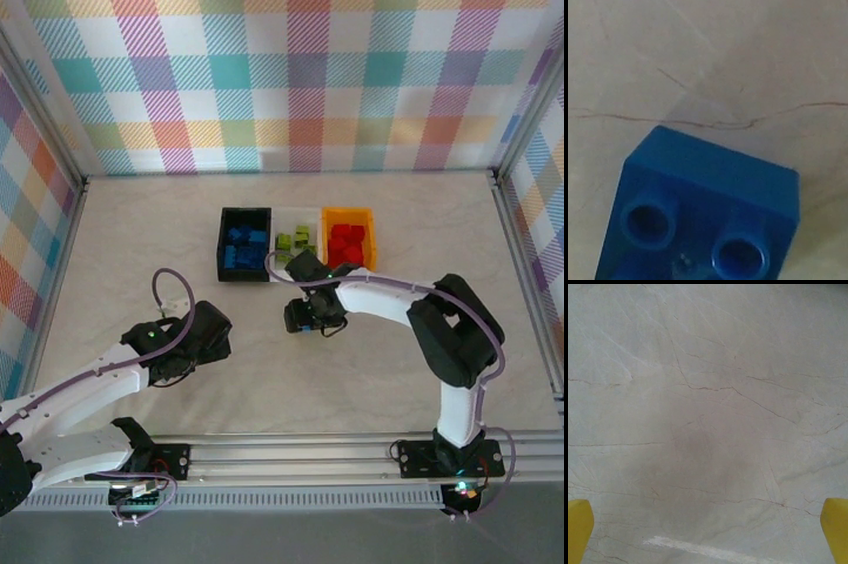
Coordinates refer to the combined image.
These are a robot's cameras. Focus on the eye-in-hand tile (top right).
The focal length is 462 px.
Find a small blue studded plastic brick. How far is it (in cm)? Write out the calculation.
Location: (698, 240)
Edge pixels: (611, 217), (780, 273)
Size in the image = √((780 - 611)² + (273 - 217)²) = 178 px
Physical size ≈ 3.2 cm
Depth = focal length × physical size / size in the image = 462 × 3.2 / 178 = 8.3 cm
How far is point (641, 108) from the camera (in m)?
0.097
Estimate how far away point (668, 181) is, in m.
0.081
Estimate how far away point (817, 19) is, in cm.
8.7
